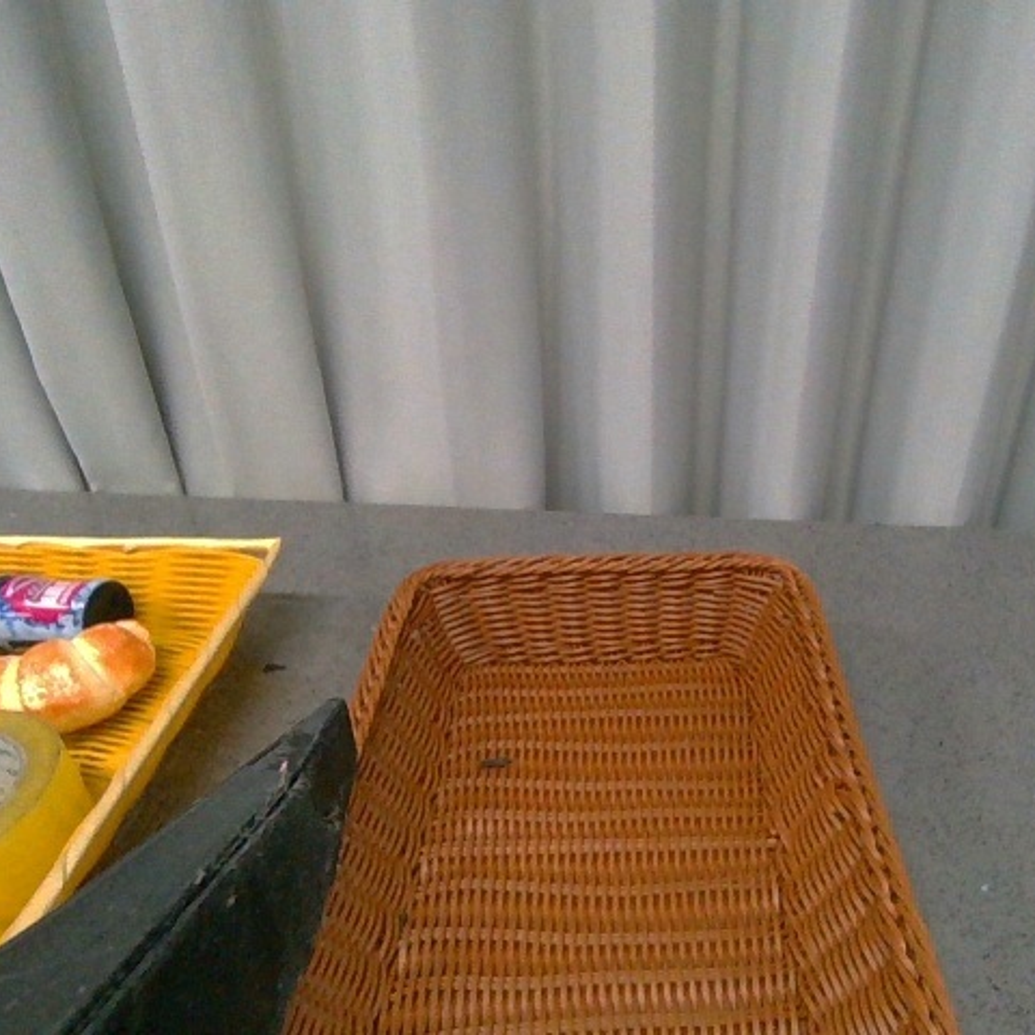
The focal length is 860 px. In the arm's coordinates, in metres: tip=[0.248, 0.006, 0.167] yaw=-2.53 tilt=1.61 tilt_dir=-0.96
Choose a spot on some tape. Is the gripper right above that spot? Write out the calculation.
Tape: pixel (3, 760)
Going straight down, the gripper lands: below the picture
Error right in the picture ≈ -0.306 m
Error up in the picture ≈ 0.222 m
Picture right, in the arm's axes = (cos(yaw), sin(yaw)) = (cos(-2.53), sin(-2.53)) = (-0.819, -0.574)
Picture up, in the arm's axes = (-sin(yaw), cos(yaw)) = (0.574, -0.819)
Move = error right · picture right + error up · picture up = -0.306 · (-0.819, -0.574) + 0.222 · (0.574, -0.819) = (0.378, -0.006) m
New position = tip + move = (0.248, 0.006) + (0.378, -0.006) = (0.626, 0.000) m
Distance to move = √(0.378² + (-0.006)²) = 0.378 m
Lined up (within 0.02 m)? 0.378 ≥ 0.02, so no
